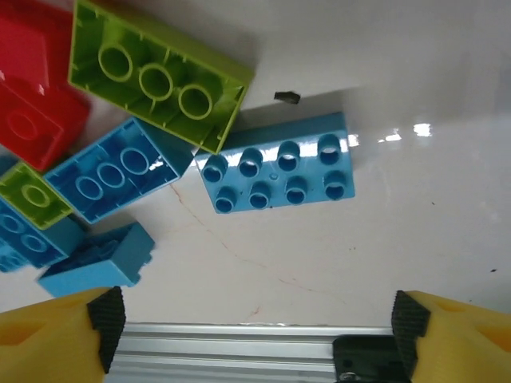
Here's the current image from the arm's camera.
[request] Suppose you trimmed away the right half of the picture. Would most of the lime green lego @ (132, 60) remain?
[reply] Yes.
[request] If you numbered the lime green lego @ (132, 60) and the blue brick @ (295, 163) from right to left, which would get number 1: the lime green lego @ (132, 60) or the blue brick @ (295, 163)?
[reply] The blue brick.
